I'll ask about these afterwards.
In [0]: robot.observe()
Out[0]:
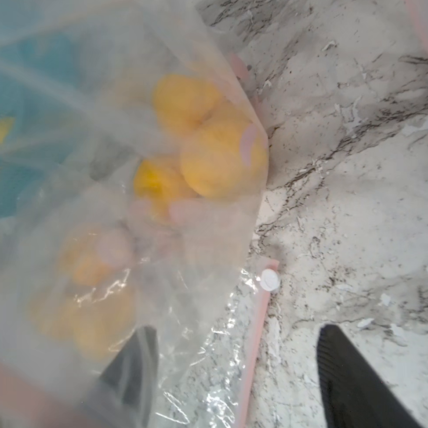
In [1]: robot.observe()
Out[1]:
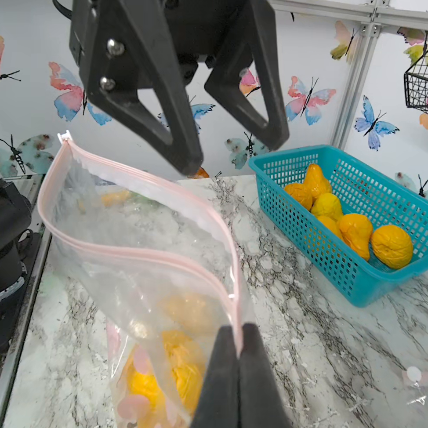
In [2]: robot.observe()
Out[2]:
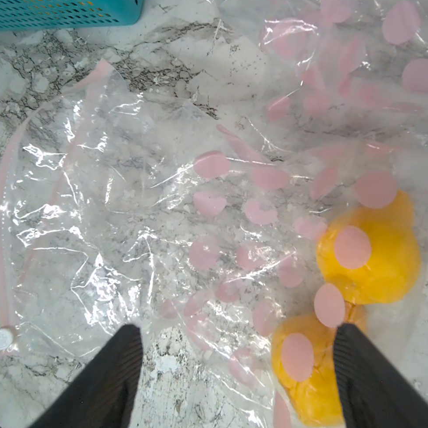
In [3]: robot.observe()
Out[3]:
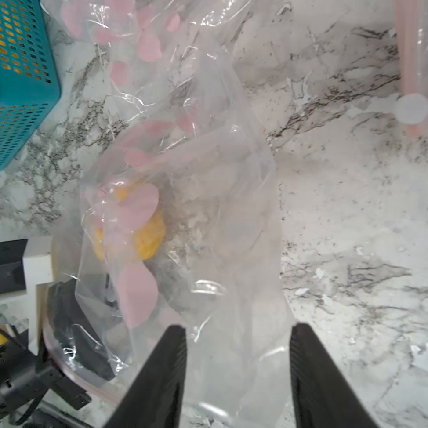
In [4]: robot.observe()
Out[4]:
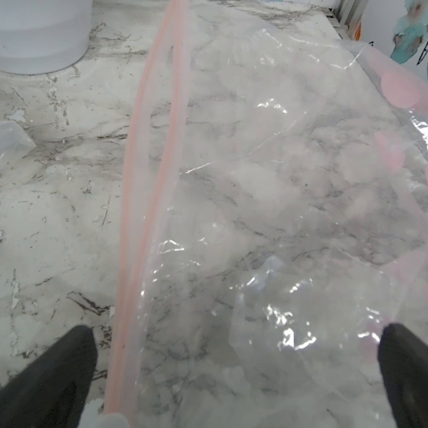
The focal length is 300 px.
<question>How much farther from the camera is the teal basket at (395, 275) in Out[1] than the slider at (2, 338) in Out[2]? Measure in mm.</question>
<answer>160 mm</answer>
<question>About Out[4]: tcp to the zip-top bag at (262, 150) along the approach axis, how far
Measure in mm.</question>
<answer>163 mm</answer>
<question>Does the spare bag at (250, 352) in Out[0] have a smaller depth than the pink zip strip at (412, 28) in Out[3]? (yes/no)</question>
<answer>no</answer>
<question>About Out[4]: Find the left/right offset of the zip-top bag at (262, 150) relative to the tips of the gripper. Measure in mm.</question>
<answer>right by 25 mm</answer>
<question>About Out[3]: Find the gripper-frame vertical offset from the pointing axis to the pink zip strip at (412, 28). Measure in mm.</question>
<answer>up by 82 mm</answer>
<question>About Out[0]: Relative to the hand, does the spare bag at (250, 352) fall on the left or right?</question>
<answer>right</answer>
